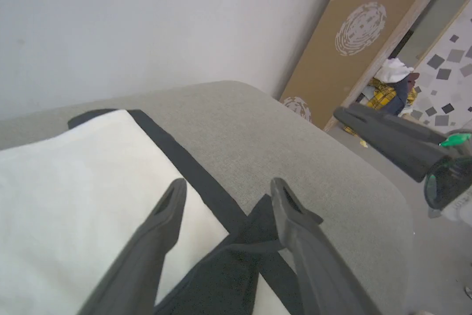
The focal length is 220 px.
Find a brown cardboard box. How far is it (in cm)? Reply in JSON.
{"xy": [357, 24], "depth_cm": 73.8}
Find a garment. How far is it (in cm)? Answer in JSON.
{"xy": [279, 276], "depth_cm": 19.5}
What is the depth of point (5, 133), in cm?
23.4
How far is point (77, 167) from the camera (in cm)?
21.5
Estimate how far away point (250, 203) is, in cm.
24.5
